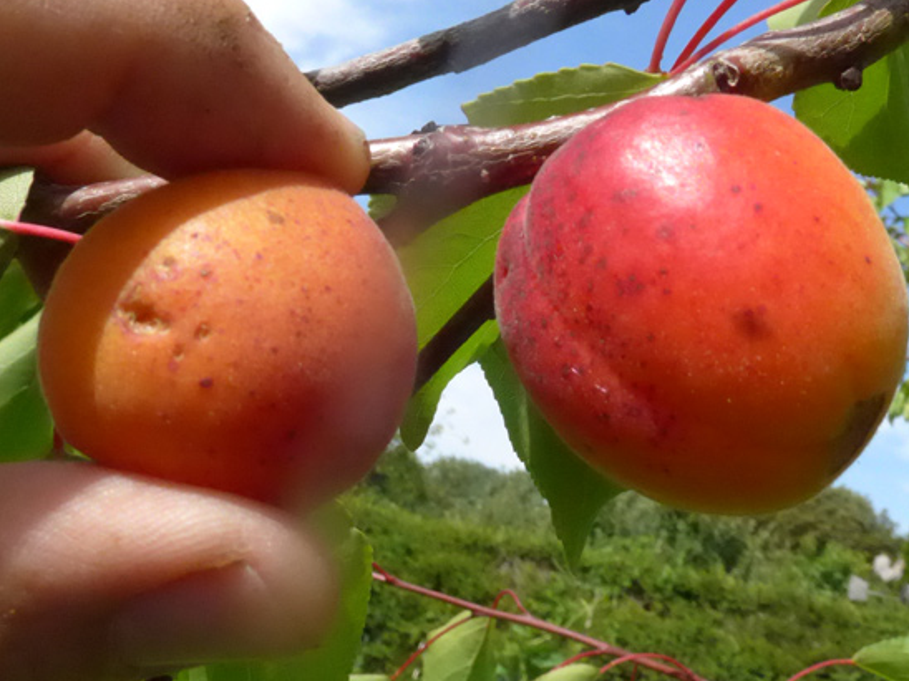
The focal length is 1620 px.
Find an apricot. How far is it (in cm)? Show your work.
Position in the image: (704, 304)
Opposite edges: (578, 135), (833, 479)
Size in the image = √((833 − 578)² + (479 − 135)²) = 428 px
True size ≈ 4.5 cm
Distance = focal length × true size / size in the image = 1620 × 4.5 / 428 = 17.0 cm
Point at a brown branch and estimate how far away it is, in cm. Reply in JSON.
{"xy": [750, 67], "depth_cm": 19.3}
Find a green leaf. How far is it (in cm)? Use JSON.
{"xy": [297, 680], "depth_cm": 22.9}
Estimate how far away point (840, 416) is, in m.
0.172
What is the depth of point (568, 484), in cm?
23.1
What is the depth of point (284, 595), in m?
0.168
